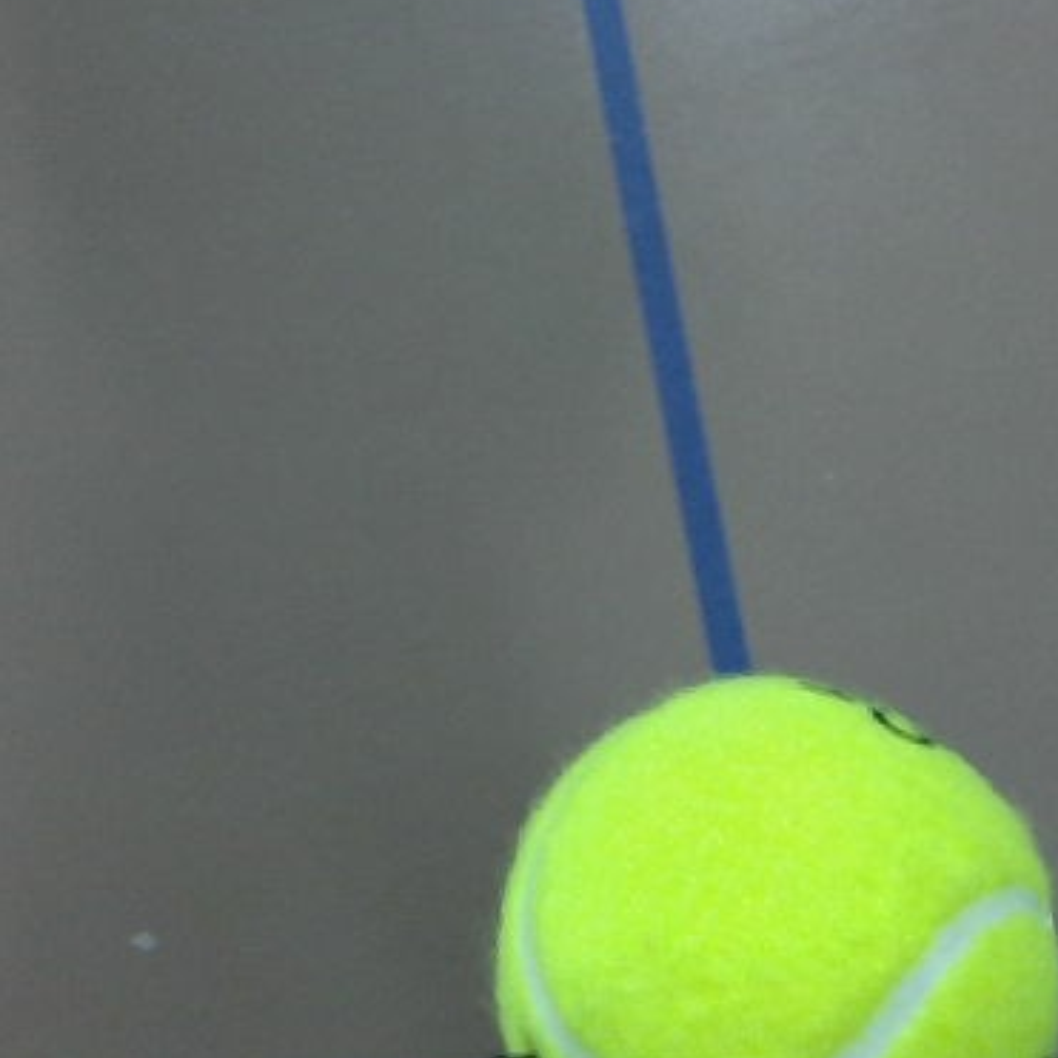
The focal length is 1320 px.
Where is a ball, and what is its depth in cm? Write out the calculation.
Location: (771, 894)
Endpoints: (509, 885), (1048, 885)
Apparent span = 1048 - 509 = 539 px
True span ≈ 6.1 cm
Distance = focal length · true span / apparent span = 1320 · 6.1 / 539 = 14.9 cm
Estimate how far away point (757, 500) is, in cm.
36.7
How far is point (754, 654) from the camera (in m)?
0.365
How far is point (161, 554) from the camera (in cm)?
37.6
